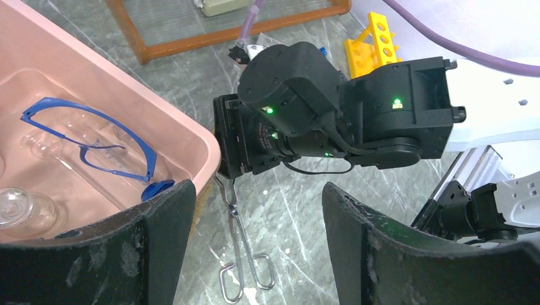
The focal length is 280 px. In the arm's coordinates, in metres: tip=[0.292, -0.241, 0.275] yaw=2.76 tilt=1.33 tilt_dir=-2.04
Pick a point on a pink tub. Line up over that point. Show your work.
Pink tub: pixel (53, 68)
Where the gripper would land: (200, 241)
Error right in the picture ≈ -0.199 m
Error up in the picture ≈ 0.173 m
Picture right, in the arm's axes = (cos(yaw), sin(yaw)) = (cos(2.76), sin(2.76)) = (-0.928, 0.372)
Picture up, in the arm's axes = (-sin(yaw), cos(yaw)) = (-0.372, -0.928)
Move = error right × picture right + error up × picture up = -0.199 × (-0.928, 0.372) + 0.173 × (-0.372, -0.928) = (0.120, -0.235) m
New position = tip + move = (0.292, -0.241) + (0.120, -0.235) = (0.412, -0.476) m
Distance to move = √(0.120² + (-0.235)²) = 0.264 m
Lined up already (within 0.02 m)? 0.264 ≥ 0.02, so no
